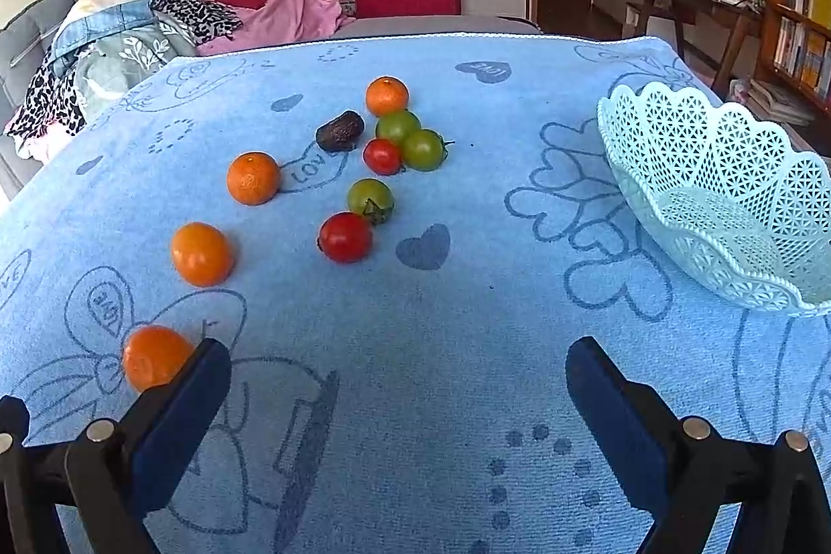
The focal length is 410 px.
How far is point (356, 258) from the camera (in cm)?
23.3
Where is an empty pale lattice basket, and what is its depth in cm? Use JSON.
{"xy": [735, 217], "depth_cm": 21.8}
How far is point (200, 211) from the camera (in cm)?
28.9
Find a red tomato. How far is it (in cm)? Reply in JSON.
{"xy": [344, 237], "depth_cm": 22.8}
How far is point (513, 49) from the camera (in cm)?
48.7
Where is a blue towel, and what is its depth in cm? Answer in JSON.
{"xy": [433, 337], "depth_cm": 19.7}
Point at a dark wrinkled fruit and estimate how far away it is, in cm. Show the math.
Location: (340, 131)
Endpoints: (320, 147), (363, 121)
Size in pixels = sqrt((363 - 320)**2 + (147 - 121)**2) = 50 px
Actual size ~ 4.0 cm
Depth = focal length * actual size / size in pixels = 410 * 4.0 / 50 = 32.8 cm
